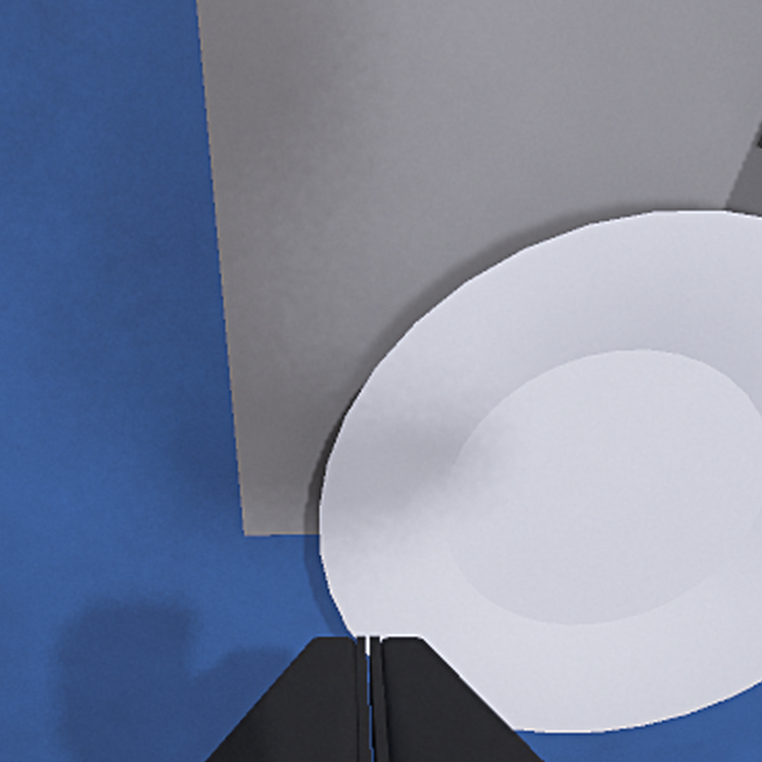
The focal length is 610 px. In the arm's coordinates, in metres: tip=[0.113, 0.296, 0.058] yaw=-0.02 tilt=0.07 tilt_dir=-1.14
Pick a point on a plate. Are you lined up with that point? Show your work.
Plate: pixel (635, 466)
Going straight down, the gripper lands at: (350, 463)
Error right in the image ~ 0.084 m
Error up in the image ~ -0.008 m
Image right, in the arm's axes = (cos(yaw), sin(yaw)) = (cos(-0.02), sin(-0.02)) = (1.000, -0.020)
Image up, in the arm's axes = (-sin(yaw), cos(yaw)) = (0.020, 1.000)
Move = error right * image right + error up * image up = 0.084 * (1.000, -0.020) + (-0.008) * (0.020, 1.000) = (0.084, -0.010) m
New position = tip + move = (0.113, 0.296) + (0.084, -0.010) = (0.197, 0.286) m
Distance to move = sqrt(0.084**2 + (-0.010)**2) = 0.085 m
Lined up (within 0.02 m)? 0.085 >= 0.02, so no
